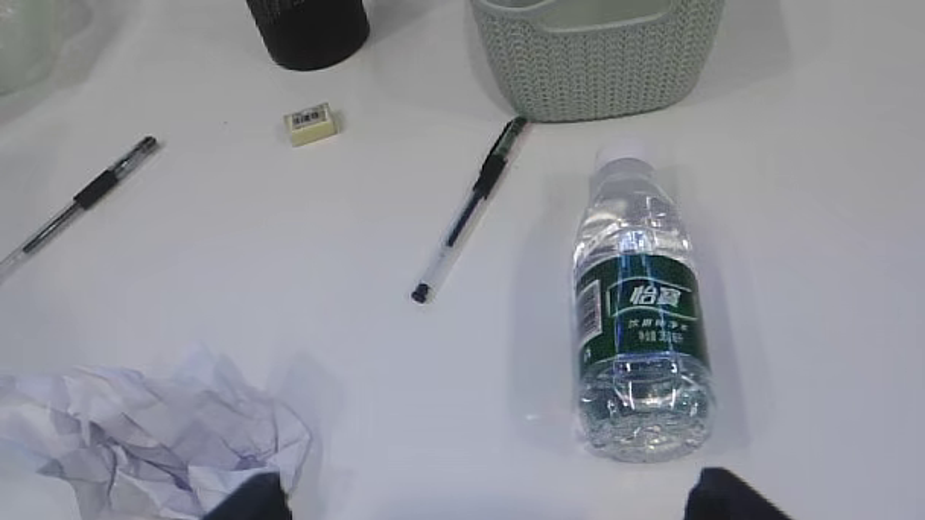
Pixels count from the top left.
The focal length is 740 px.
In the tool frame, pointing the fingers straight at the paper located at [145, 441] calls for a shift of 14.3 centimetres left and 10.3 centimetres down.
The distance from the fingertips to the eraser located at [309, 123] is 43.7 centimetres.
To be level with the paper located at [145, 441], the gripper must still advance 18.1 centimetres.
